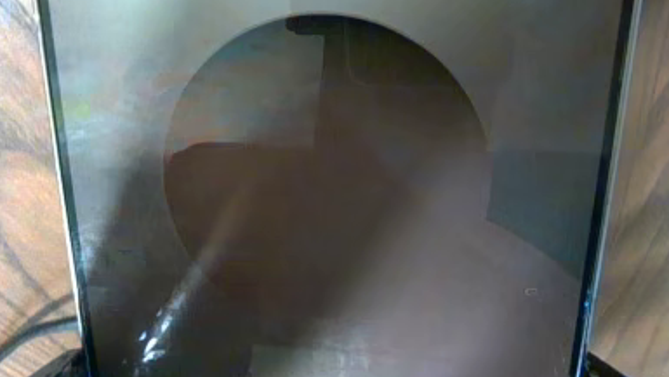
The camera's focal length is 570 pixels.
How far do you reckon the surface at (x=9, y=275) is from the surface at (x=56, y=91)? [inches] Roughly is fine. 7 inches
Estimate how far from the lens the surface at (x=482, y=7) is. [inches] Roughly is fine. 3 inches
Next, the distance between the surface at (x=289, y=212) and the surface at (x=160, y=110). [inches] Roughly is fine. 1 inch
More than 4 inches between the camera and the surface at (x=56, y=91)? no
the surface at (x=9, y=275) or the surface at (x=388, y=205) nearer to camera the surface at (x=388, y=205)
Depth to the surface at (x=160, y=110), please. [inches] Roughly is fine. 3 inches
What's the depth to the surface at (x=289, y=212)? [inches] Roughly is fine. 3 inches
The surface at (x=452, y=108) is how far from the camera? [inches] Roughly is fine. 3 inches
